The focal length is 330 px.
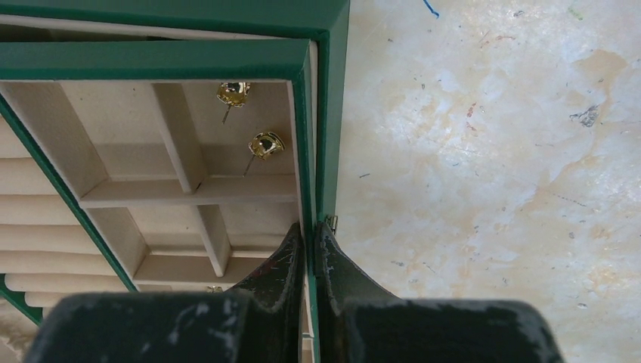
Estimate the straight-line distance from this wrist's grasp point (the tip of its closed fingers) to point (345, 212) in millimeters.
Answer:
88

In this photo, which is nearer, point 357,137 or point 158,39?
point 158,39

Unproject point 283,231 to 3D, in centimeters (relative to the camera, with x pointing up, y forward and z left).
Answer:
(-2.1, 14.4, 1.7)

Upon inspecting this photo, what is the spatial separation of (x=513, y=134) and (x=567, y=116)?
0.03 m

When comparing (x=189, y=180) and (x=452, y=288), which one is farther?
(x=452, y=288)

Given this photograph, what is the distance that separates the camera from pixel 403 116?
179 millimetres

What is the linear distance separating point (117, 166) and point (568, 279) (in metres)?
0.29

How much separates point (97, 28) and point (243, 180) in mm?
64

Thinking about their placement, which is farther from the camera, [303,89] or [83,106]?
[83,106]

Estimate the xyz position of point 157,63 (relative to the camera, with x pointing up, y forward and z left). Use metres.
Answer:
(0.031, 0.083, 0.042)

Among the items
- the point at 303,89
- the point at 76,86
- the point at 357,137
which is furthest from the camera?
the point at 357,137

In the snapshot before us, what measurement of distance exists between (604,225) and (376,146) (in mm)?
150

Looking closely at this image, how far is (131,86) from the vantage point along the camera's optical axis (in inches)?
4.23

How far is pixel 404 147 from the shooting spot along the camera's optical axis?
0.19m

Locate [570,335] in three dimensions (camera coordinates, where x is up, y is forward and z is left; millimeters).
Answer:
(-131, 279, -215)

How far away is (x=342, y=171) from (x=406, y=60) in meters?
0.08

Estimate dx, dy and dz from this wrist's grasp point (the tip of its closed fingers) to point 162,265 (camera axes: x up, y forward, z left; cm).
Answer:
(-1.7, 0.2, 6.9)

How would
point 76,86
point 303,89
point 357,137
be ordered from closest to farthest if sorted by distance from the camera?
point 303,89 → point 76,86 → point 357,137

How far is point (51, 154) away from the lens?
4.23 inches

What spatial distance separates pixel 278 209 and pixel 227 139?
0.04 m

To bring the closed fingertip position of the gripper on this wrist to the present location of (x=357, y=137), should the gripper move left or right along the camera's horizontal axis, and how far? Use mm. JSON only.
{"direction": "right", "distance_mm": 25}

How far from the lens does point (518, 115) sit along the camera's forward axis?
0.17 metres

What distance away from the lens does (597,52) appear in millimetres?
142

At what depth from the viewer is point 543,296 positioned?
0.25 metres

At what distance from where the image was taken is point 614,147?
0.17 metres

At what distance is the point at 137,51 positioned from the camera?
0.09 metres

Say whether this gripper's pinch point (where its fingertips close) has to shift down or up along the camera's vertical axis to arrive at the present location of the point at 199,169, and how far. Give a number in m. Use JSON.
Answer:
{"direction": "up", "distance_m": 0.026}
